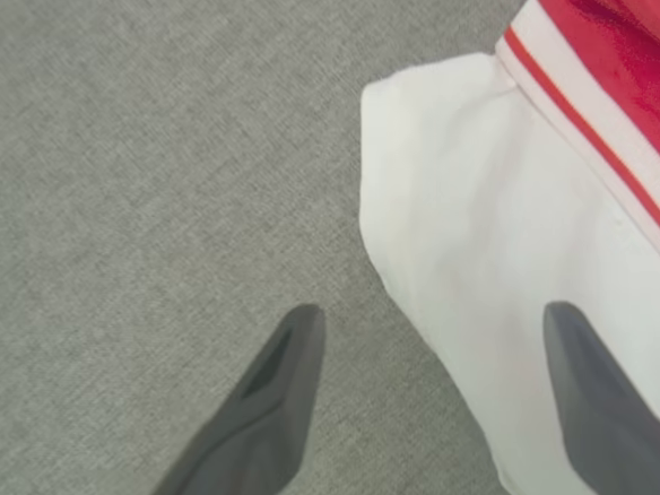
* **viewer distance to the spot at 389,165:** 0.177 meters
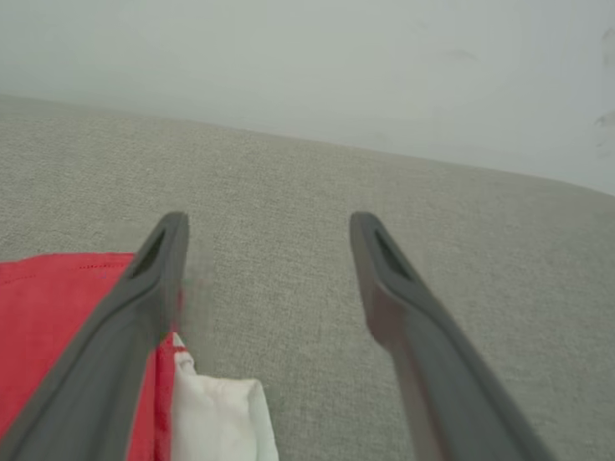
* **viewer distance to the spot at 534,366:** 0.248 meters
